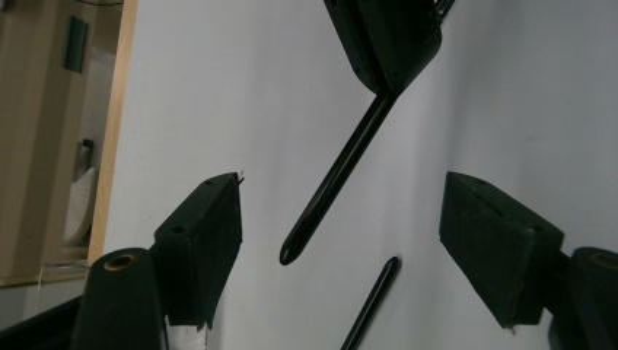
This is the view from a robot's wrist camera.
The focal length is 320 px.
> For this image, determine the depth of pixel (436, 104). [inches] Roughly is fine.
Approx. 7 in
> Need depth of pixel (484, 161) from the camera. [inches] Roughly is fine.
Approx. 6 in
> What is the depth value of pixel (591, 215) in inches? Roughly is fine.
Approx. 5 in
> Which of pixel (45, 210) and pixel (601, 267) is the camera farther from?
Pixel (45, 210)
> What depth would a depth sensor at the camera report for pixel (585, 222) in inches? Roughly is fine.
Approx. 5 in
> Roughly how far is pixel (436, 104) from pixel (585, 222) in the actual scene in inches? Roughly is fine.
Approx. 3 in
